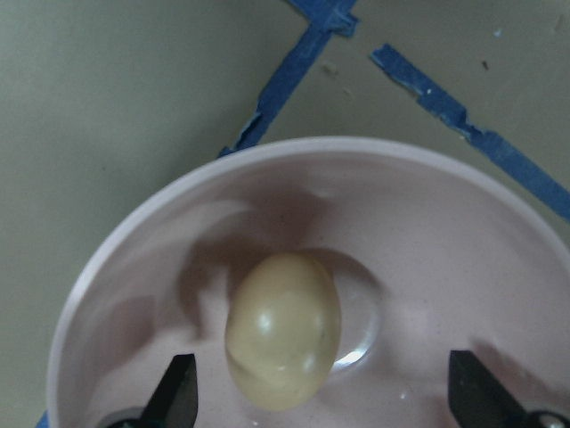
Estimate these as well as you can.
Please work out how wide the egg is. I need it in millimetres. about 42mm
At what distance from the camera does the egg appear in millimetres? about 145mm
